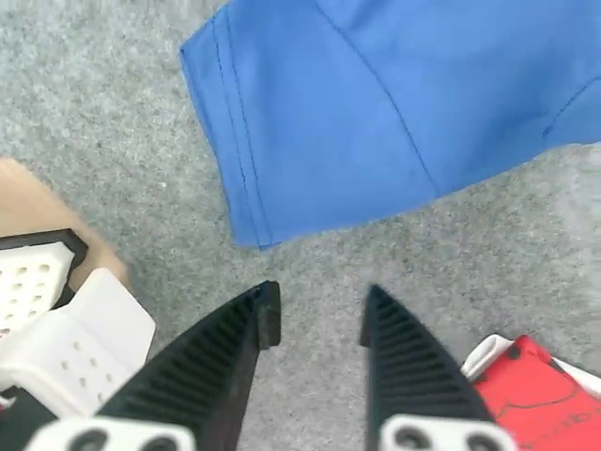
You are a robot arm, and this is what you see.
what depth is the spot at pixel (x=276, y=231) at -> 22.8 cm
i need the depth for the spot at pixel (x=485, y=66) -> 20.0 cm
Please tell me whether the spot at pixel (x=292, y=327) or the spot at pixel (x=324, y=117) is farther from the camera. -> the spot at pixel (x=292, y=327)
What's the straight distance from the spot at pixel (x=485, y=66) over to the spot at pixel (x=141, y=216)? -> 18.2 cm
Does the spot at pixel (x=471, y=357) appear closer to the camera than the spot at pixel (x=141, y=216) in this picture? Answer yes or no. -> no
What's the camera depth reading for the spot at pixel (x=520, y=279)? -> 26.4 cm
